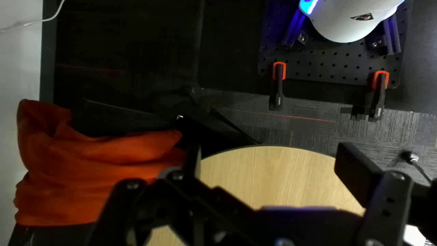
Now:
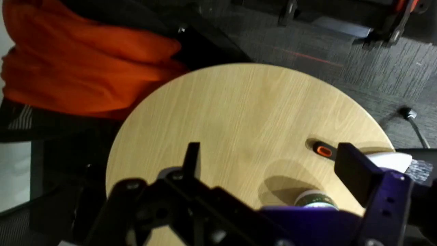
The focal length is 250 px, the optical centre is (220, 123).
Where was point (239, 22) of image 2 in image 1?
[230, 97]
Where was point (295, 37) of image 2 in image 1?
[284, 102]
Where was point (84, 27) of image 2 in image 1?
[94, 145]
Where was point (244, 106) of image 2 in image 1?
[252, 188]
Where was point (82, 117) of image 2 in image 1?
[91, 223]
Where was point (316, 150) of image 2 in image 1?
hidden
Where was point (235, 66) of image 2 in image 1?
[236, 152]
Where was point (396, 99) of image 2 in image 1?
[394, 145]
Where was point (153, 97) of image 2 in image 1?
hidden
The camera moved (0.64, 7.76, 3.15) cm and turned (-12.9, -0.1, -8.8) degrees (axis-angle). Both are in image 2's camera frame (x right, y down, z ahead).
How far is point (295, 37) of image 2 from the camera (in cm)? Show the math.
In image 1: (284, 102)
Lens distortion: small
With the camera's turn undone = (284, 102) rotated by (12.9, 0.1, 8.8) degrees = (294, 54)
Parallax in y = 54 - 37 = 17 px
Pixels from centre = 54 - 123 = -69 px
Depth = (focal length × move down - pixels from centre × move ahead) / parallax = (250 × 7.76 - (-69) × 3.15) / 17 = (1940 - (-217.35)) / 17 = 2157.35 / 17 = 126.9 cm
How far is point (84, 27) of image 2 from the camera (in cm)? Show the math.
In image 1: (94, 145)
Lens distortion: small
With the camera's turn undone = (94, 145) rotated by (12.9, 0.1, 8.8) degrees = (95, 69)
Parallax in y = 69 - 27 = 42 px
Pixels from centre = 69 - 123 = -54 px
Depth = (focal length × move down - pixels from centre × move ahead) / parallax = (250 × 7.76 - (-54) × 3.15) / 42 = (1940 - (-170.1)) / 42 = 2110.1 / 42 = 50.2 cm
